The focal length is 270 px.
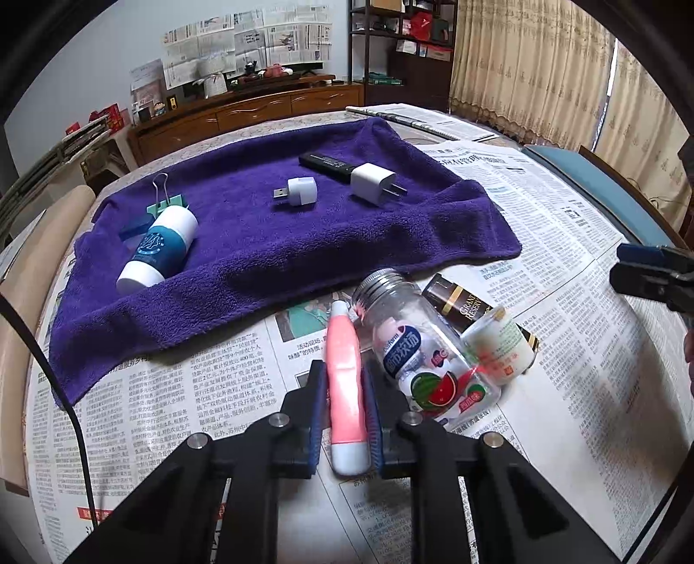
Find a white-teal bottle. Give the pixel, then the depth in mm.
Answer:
(158,247), 140 mm

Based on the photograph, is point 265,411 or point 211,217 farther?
point 211,217

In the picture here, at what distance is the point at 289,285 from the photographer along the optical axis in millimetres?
142

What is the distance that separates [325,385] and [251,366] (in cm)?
4.4

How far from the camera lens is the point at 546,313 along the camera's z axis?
0.150m

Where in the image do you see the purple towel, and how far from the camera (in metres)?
(269, 243), 0.132 metres

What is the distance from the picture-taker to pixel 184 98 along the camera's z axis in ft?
4.061

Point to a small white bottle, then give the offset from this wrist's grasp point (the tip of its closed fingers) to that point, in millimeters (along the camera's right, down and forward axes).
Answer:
(499,347), offset (71, -14, -26)

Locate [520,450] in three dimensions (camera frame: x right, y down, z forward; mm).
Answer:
(91, 76, 99)

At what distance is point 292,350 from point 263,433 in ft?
0.223

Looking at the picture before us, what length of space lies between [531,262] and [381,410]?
18.6 centimetres

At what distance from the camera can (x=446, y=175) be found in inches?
7.67

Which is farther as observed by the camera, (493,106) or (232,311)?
(493,106)

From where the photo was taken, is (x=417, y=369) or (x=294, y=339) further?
(x=294, y=339)

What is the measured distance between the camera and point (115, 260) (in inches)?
7.02

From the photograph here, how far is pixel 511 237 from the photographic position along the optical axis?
0.619 ft

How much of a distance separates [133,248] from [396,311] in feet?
0.675

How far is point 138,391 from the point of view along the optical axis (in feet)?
0.385

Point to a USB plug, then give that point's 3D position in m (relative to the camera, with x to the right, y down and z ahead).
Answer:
(299,191), at (-0.034, -0.087, 0.195)

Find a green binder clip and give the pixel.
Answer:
(167, 204)

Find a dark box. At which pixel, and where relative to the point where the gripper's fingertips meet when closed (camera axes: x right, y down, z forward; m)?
[460,304], offset (0.067, -0.034, 0.012)

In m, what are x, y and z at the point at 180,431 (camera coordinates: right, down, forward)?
(-0.084, 0.067, 0.107)

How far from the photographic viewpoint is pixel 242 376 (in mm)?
128
